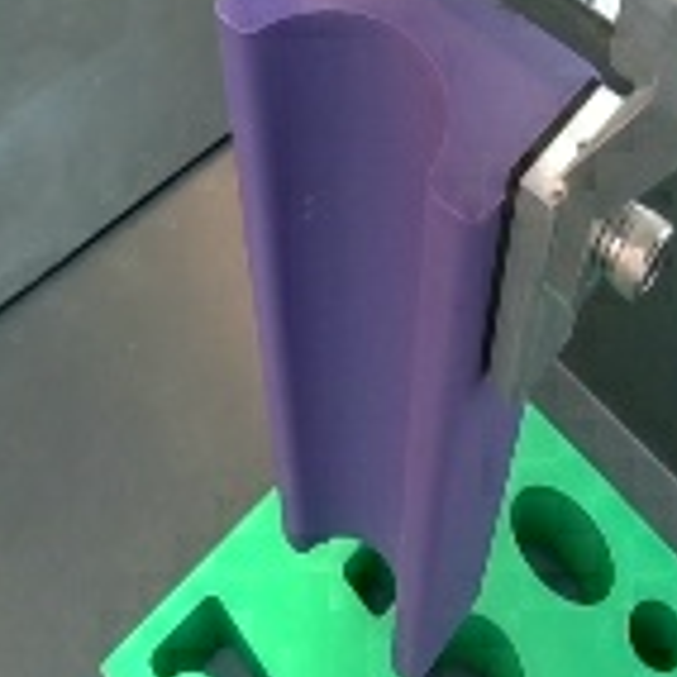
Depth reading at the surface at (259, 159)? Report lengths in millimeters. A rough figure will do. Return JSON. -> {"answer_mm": 141}
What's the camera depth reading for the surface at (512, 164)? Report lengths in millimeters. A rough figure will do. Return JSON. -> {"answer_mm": 107}
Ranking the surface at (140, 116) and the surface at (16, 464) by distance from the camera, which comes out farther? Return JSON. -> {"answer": "surface at (140, 116)"}
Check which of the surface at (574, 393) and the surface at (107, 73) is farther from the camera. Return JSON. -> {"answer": "surface at (107, 73)"}
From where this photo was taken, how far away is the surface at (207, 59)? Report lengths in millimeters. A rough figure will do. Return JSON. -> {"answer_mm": 567}
